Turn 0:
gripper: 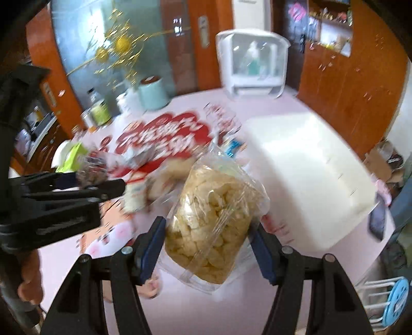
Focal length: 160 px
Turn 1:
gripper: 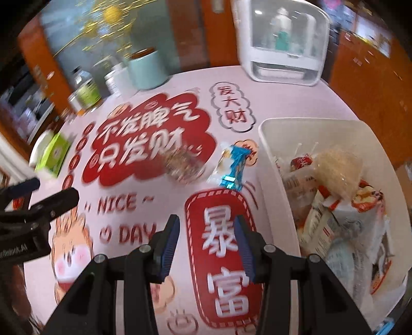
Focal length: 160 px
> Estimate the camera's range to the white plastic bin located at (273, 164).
roughly 5.9 inches
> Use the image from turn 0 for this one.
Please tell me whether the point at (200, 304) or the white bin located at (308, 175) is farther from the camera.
the white bin located at (308, 175)
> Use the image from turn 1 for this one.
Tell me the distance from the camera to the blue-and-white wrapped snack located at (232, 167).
roughly 9.1 inches
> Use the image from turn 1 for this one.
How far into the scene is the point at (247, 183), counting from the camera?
roughly 9.4 inches
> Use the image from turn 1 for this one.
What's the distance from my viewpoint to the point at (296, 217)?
roughly 6.1 inches
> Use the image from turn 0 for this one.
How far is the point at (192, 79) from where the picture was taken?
roughly 25.7 inches
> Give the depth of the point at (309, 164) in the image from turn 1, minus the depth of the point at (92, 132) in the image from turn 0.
-15.1 inches
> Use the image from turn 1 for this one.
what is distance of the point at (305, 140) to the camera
roughly 8.3 inches
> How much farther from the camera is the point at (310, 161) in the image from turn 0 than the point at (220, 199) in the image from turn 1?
5.4 inches
